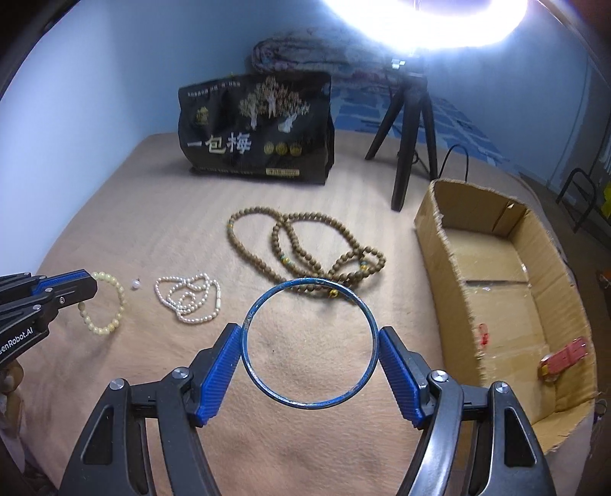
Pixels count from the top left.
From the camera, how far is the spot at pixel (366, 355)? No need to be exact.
0.17 m.

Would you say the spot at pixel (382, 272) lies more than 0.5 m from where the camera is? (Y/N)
N

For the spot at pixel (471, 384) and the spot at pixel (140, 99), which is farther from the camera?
The spot at pixel (140, 99) is more distant.

